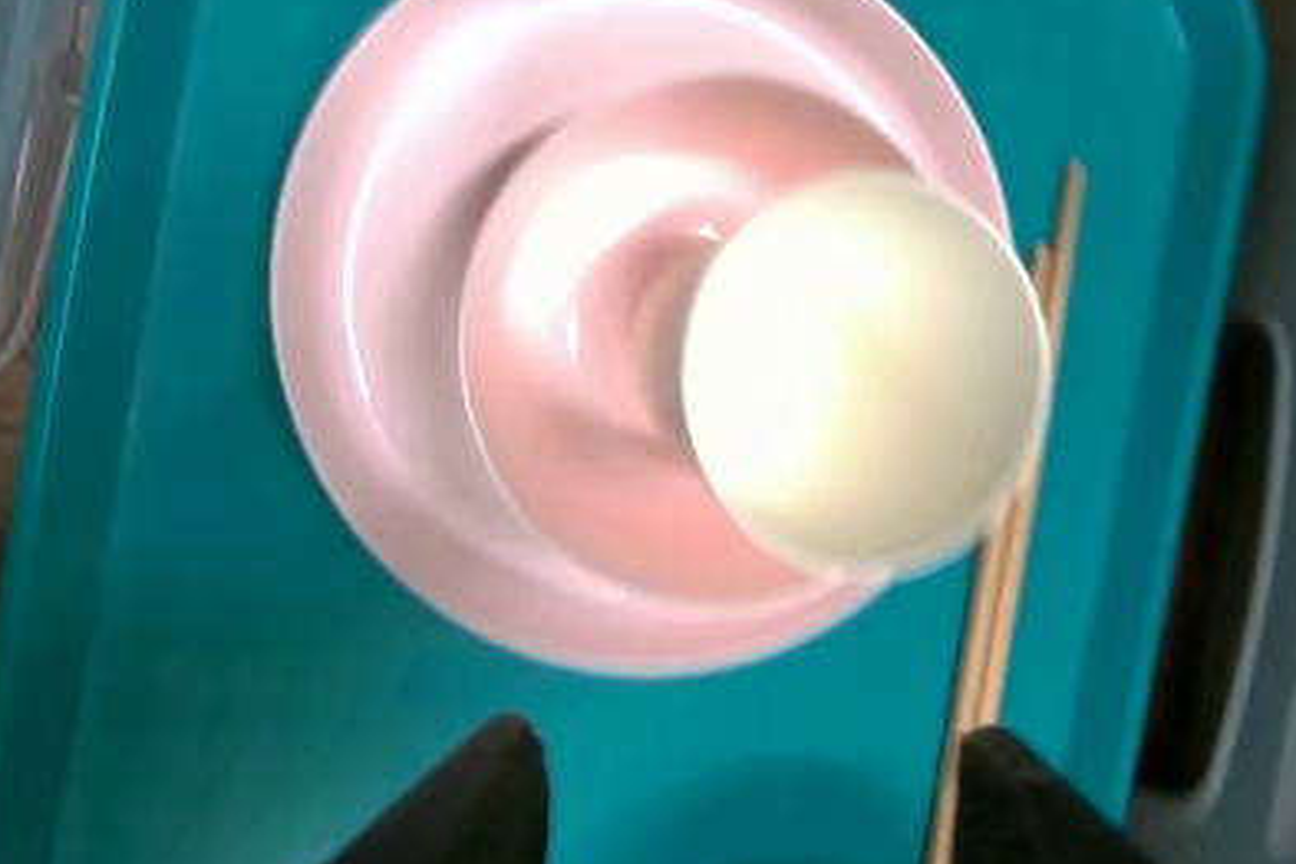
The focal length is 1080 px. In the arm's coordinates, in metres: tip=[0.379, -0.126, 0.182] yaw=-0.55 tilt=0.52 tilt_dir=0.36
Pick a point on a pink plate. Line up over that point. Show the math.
Pink plate: pixel (608, 4)
Going straight down, the gripper lands at: (532, 515)
Offset right in the image ≈ 0.023 m
Offset up in the image ≈ 0.120 m
Image right, in the arm's axes = (cos(yaw), sin(yaw)) = (cos(-0.55), sin(-0.55)) = (0.853, -0.523)
Image up, in the arm's axes = (-sin(yaw), cos(yaw)) = (0.523, 0.853)
Move = offset right × image right + offset up × image up = 0.023 × (0.853, -0.523) + 0.120 × (0.523, 0.853) = (0.082, 0.090) m
Target = tip + move = (0.379, -0.126) + (0.082, 0.090) = (0.461, -0.036) m
Length of the move = √(0.082² + 0.090²) = 0.122 m
Lined up already (within 0.02 m)? 0.122 ≥ 0.02, so no
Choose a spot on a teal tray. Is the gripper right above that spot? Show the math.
Teal tray: pixel (235, 687)
Going straight down, the gripper lands at: (532, 515)
Offset right in the image ≈ -0.064 m
Offset up in the image ≈ -0.046 m
Image right, in the arm's axes = (cos(yaw), sin(yaw)) = (cos(-0.55), sin(-0.55)) = (0.853, -0.523)
Image up, in the arm's axes = (-sin(yaw), cos(yaw)) = (0.523, 0.853)
Move = offset right × image right + offset up × image up = -0.064 × (0.853, -0.523) + (-0.046) × (0.523, 0.853) = (-0.079, -0.006) m
Target = tip + move = (0.379, -0.126) + (-0.079, -0.006) = (0.300, -0.132) m
Length of the move = √((-0.079)² + (-0.006)²) = 0.079 m
Lined up (within 0.02 m)? 0.079 ≥ 0.02, so no
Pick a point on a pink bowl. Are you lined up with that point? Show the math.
Pink bowl: pixel (644, 179)
Going straight down, the gripper lands at: (532, 515)
Offset right in the image ≈ 0.032 m
Offset up in the image ≈ 0.077 m
Image right, in the arm's axes = (cos(yaw), sin(yaw)) = (cos(-0.55), sin(-0.55)) = (0.853, -0.523)
Image up, in the arm's axes = (-sin(yaw), cos(yaw)) = (0.523, 0.853)
Move = offset right × image right + offset up × image up = 0.032 × (0.853, -0.523) + 0.077 × (0.523, 0.853) = (0.068, 0.049) m
Target = tip + move = (0.379, -0.126) + (0.068, 0.049) = (0.447, -0.077) m
Length of the move = √(0.068² + 0.049²) = 0.084 m
Lined up (within 0.02 m)? 0.084 ≥ 0.02, so no
